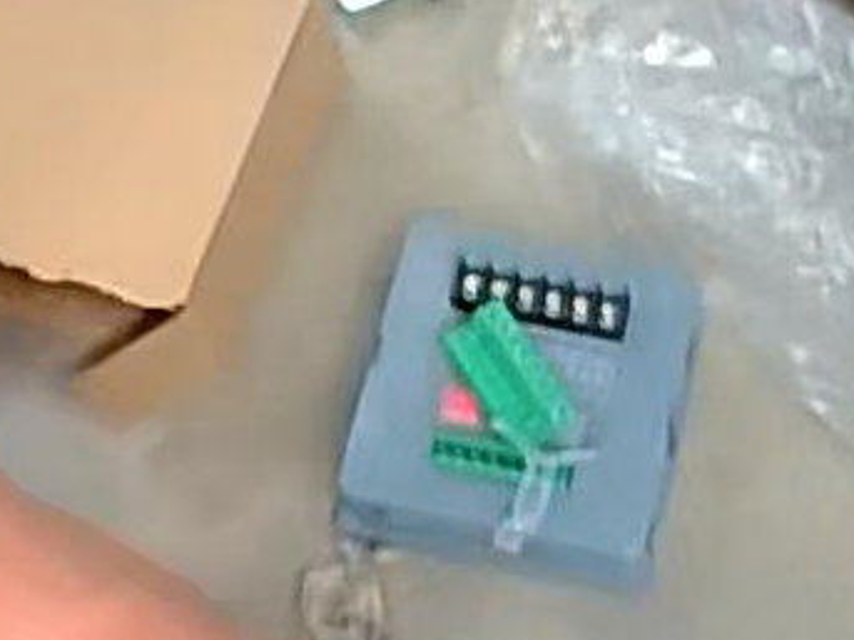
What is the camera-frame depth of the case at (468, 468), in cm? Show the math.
Edge pixels: (557, 244), (484, 561)
Actual span across the line of sight ≈ 9.9 cm
Span in the image = √((557 − 484)² + (561 − 244)²) = 325 px
Focal length ≈ 1680 px
Depth = focal length × actual span ÷ span in the image = 1680 × 9.9 ÷ 325 = 51.2 cm
